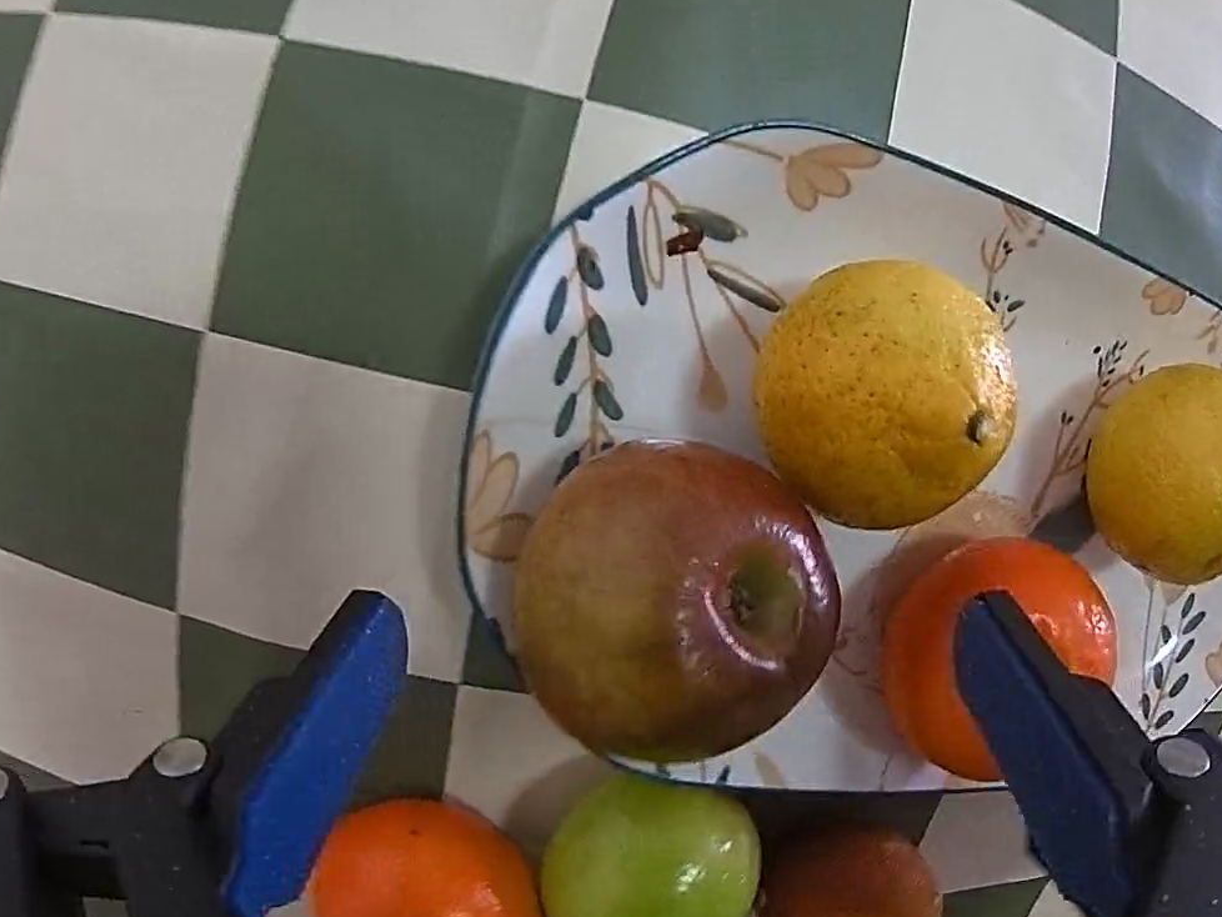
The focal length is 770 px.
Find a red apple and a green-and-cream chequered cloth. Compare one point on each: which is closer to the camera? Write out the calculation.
Red apple: at (676, 599), depth ≈ 13.0 cm
Green-and-cream chequered cloth: at (170, 161), depth ≈ 15.9 cm
Compare the depths: 13.0 < 15.9
Closer: red apple
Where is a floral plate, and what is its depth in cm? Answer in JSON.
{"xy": [645, 236], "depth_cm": 16.6}
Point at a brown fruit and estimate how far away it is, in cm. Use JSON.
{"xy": [851, 905], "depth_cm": 17.2}
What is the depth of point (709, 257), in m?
0.178
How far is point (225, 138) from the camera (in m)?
0.162
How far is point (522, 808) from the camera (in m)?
0.195
